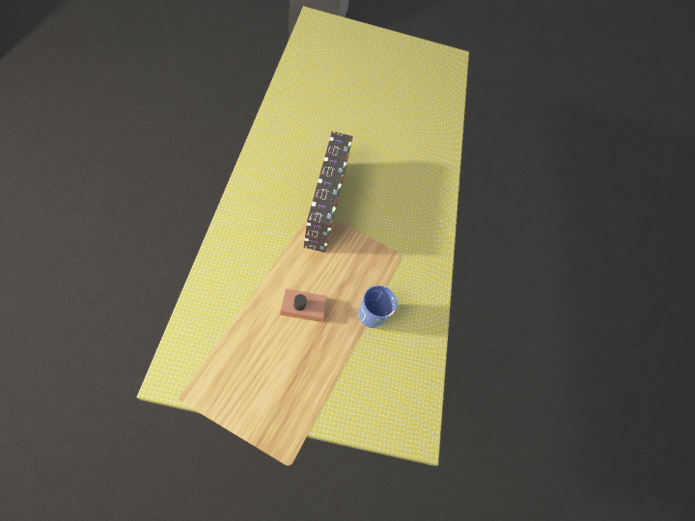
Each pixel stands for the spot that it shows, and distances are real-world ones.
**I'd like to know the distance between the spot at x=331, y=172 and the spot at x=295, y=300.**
0.280 m.

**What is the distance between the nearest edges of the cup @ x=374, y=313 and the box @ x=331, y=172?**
0.139 m.

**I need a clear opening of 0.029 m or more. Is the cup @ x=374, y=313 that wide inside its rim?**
Yes.

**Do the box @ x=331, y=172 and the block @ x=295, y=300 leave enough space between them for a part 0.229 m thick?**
No.

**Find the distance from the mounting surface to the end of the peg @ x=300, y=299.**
0.027 m.

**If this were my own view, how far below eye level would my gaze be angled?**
61°.

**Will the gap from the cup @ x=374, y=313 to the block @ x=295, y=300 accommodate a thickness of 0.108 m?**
No.

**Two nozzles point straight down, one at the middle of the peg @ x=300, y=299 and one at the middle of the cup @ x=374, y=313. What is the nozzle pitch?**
0.149 m.

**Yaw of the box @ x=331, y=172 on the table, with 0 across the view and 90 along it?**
80°.

